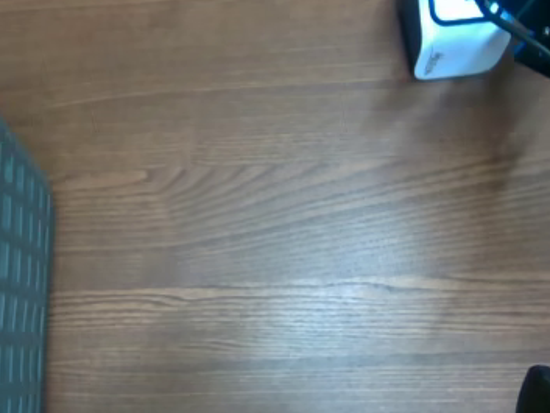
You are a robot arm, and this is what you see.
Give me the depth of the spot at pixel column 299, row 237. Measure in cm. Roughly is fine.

That's 50 centimetres.

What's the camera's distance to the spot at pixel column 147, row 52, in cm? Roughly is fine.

It's 56 centimetres away.

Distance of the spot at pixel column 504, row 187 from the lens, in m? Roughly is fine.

Its depth is about 0.52 metres.

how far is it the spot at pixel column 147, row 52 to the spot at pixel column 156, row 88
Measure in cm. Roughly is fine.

Straight line: 5 centimetres.

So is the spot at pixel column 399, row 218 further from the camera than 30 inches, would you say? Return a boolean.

False

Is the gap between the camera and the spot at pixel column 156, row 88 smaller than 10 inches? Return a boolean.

False

